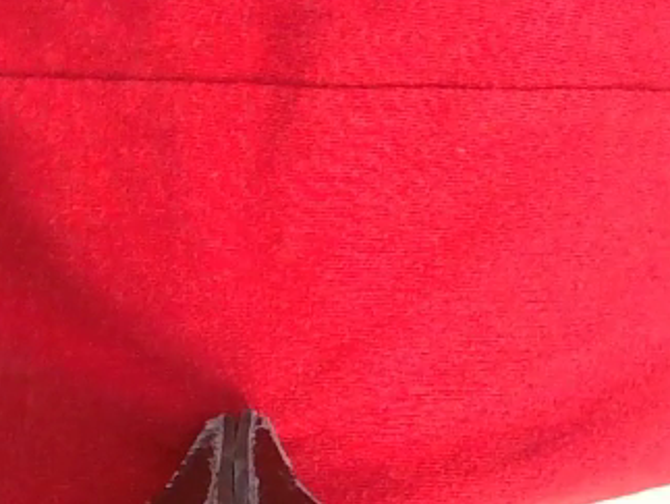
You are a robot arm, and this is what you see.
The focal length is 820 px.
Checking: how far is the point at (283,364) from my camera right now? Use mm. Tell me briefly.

150 millimeters or so.

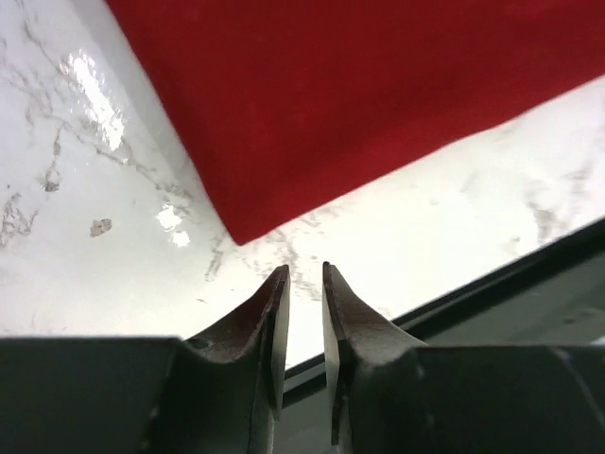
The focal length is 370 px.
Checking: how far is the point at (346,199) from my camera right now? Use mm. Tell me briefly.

192 millimeters or so.

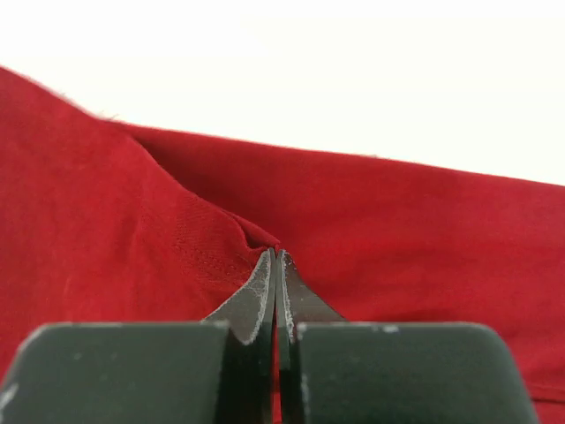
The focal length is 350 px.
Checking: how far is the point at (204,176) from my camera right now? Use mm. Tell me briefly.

188 millimeters or so.

